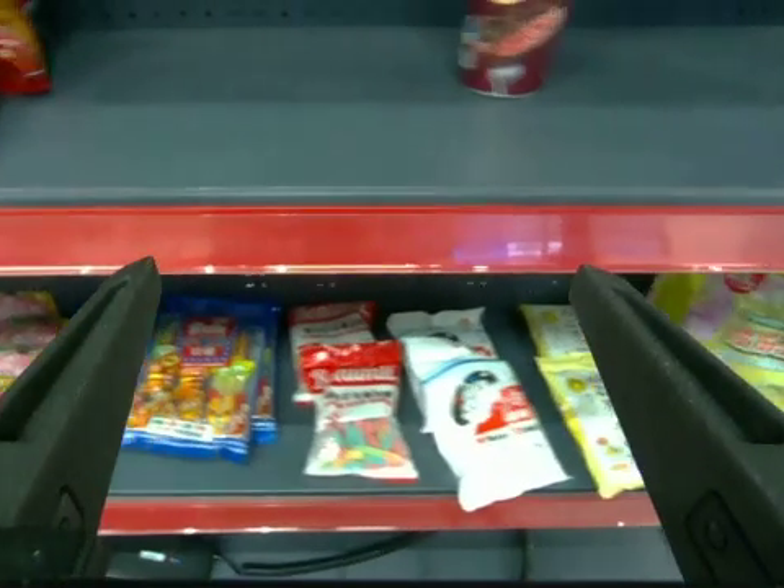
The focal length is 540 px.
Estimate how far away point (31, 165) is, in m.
0.33
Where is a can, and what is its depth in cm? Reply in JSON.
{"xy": [513, 26], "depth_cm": 36.1}
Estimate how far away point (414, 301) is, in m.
0.75
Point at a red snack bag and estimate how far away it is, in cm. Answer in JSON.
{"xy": [5, 54], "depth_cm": 38.8}
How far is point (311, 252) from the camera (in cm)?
30.3
